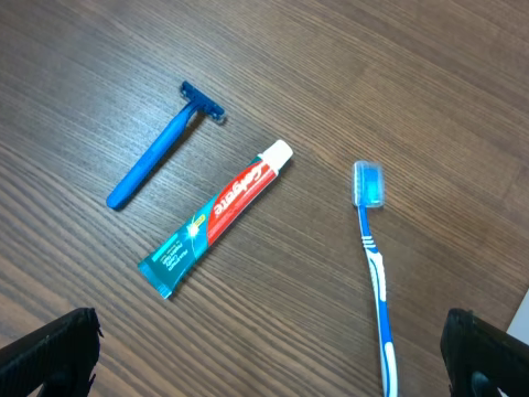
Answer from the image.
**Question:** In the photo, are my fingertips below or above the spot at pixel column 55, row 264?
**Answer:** below

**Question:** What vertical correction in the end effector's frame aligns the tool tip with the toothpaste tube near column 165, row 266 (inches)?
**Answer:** 3.4 inches down

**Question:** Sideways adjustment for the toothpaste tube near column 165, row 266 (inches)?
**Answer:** 3.1 inches left

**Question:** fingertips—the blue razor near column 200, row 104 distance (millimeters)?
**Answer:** 222 millimeters

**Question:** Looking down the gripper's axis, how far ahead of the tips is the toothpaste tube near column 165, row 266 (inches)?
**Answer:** 5.6 inches

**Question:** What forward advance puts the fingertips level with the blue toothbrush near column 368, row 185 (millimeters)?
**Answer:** 190 millimeters

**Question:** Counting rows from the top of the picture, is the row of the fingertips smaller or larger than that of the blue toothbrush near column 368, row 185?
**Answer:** larger

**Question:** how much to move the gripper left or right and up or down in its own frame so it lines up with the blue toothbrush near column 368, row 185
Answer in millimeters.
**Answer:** 76 millimeters right and 43 millimeters down

